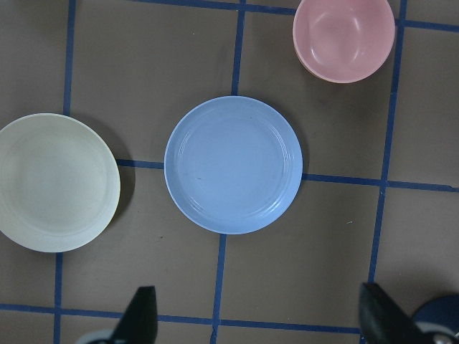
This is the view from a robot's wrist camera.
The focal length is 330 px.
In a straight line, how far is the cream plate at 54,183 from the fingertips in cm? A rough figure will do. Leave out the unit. 44
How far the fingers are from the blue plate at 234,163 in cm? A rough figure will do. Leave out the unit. 35
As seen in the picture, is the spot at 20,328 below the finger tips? yes
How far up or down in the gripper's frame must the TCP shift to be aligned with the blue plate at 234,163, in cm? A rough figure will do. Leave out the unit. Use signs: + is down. -3
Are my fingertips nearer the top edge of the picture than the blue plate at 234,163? no
